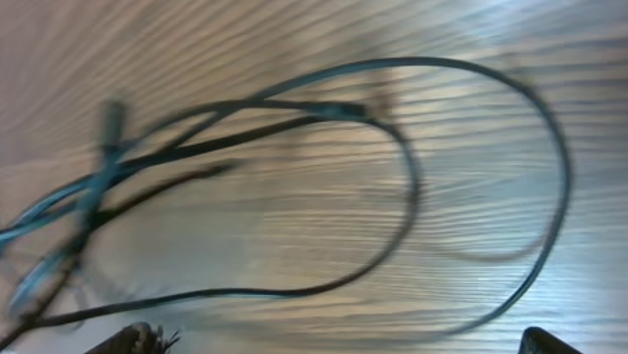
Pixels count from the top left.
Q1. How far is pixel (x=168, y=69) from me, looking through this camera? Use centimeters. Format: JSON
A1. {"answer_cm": 35}

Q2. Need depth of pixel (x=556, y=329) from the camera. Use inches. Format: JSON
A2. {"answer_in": 10}

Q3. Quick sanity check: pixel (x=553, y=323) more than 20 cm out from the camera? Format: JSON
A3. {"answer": true}

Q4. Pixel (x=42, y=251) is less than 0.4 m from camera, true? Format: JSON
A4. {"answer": false}

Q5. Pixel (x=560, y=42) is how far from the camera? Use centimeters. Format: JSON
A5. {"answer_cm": 20}

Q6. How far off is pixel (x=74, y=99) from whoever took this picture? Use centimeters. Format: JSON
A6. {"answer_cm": 43}

